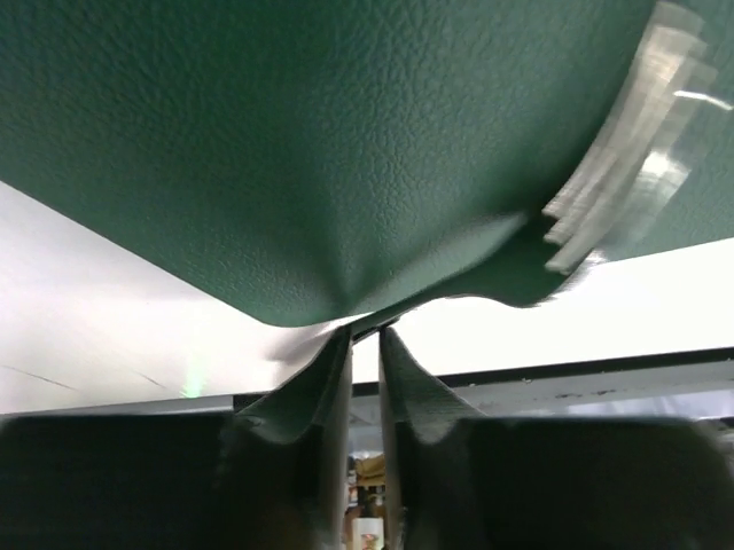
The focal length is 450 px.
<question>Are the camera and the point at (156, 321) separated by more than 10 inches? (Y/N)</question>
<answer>N</answer>
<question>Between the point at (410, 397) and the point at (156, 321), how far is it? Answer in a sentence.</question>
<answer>It comes to 4 inches.</answer>
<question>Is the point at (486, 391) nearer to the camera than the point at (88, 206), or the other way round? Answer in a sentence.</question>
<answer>The point at (88, 206) is closer.</answer>
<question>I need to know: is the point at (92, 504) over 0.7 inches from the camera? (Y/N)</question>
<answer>Y</answer>
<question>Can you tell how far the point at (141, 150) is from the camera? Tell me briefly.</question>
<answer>Depth: 3 inches.</answer>
